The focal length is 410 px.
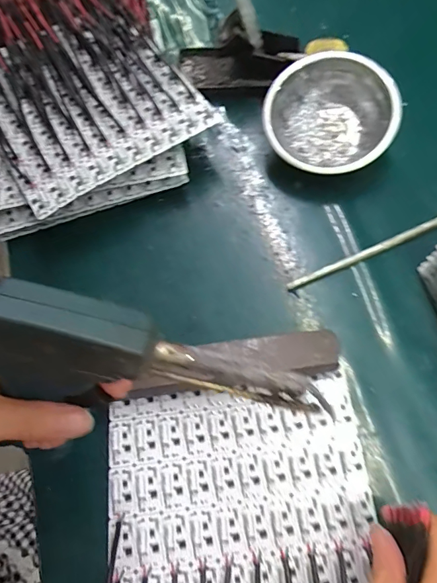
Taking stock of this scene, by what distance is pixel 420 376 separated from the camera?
1.117 feet

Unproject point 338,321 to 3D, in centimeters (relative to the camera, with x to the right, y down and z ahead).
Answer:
(10.7, 2.6, 36.3)

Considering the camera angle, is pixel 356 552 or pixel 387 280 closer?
pixel 356 552

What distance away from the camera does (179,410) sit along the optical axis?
0.347m

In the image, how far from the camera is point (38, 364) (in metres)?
0.210

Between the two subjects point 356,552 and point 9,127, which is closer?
point 356,552

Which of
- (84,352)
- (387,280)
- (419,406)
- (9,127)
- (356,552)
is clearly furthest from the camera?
(9,127)

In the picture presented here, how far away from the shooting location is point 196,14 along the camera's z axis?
1.755 ft

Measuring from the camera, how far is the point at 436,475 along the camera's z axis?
31.3 centimetres

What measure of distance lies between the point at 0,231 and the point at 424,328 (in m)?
0.406

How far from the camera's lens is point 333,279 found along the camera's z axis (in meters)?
0.374

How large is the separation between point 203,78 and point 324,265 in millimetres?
274

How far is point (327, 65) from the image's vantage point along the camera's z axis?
405mm

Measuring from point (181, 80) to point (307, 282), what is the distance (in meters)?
0.240

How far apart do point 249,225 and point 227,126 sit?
5.17 inches

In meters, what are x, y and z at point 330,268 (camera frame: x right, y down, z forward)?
(0.105, -0.022, 0.378)

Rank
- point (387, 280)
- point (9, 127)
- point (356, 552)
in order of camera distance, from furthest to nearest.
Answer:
point (9, 127) → point (387, 280) → point (356, 552)

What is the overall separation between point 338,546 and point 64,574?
200 millimetres

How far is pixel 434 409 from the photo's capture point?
0.329m

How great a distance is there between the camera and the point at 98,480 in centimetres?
33.3

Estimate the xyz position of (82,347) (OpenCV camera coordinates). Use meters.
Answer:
(-0.062, 0.025, 0.193)

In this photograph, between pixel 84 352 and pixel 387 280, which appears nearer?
pixel 84 352

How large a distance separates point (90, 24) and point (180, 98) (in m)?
0.133
